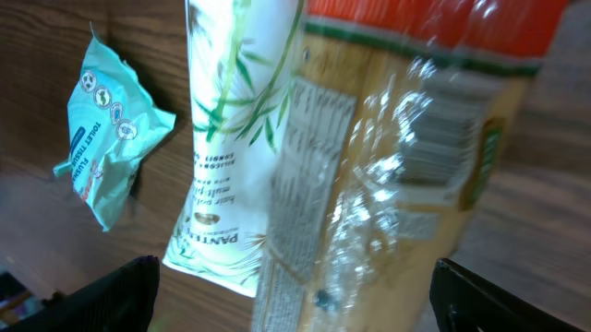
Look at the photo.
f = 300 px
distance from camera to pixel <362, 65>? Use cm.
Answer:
around 9.4 cm
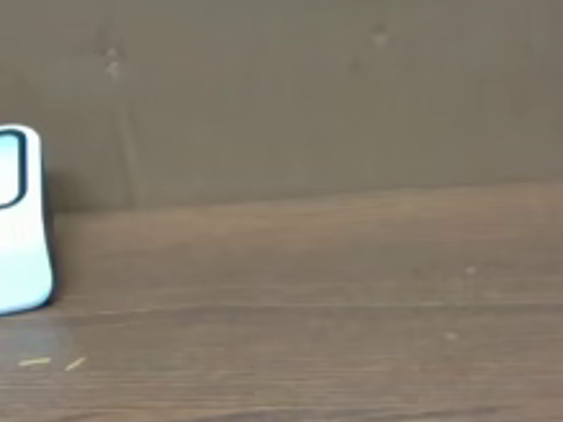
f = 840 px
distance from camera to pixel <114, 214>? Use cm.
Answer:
around 65.1 cm
